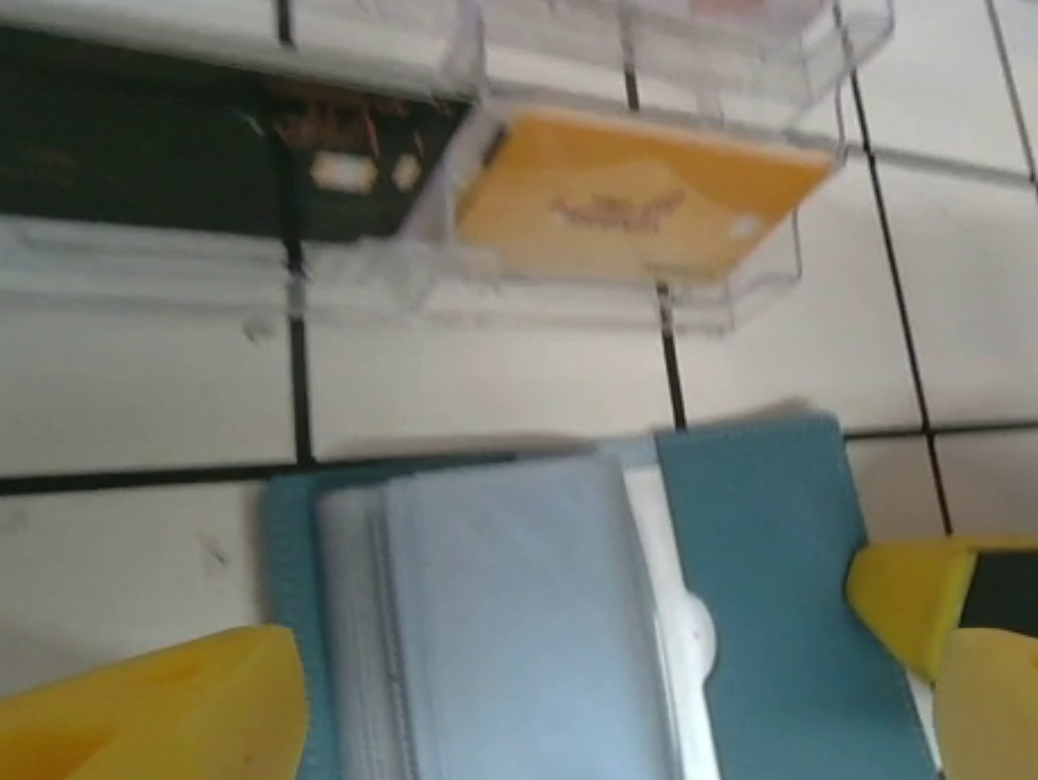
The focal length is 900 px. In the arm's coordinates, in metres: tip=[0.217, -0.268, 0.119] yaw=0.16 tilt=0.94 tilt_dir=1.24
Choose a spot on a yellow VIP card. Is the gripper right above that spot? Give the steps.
Yellow VIP card: at (579, 196)
Where the gripper would land: (336, 661)
Error right in the image ≈ 0.037 m
Error up in the image ≈ 0.100 m
Image right, in the arm's axes = (cos(yaw), sin(yaw)) = (cos(0.16), sin(0.16)) = (0.987, 0.159)
Image up, in the arm's axes = (-sin(yaw), cos(yaw)) = (-0.159, 0.987)
Move = error right × image right + error up × image up = 0.037 × (0.987, 0.159) + 0.100 × (-0.159, 0.987) = (0.021, 0.105) m
Goal = tip + move = (0.217, -0.268) + (0.021, 0.105) = (0.238, -0.163) m
Length of the move = √(0.021² + 0.105²) = 0.107 m
Lined up (within 0.02 m)? 0.107 ≥ 0.02, so no
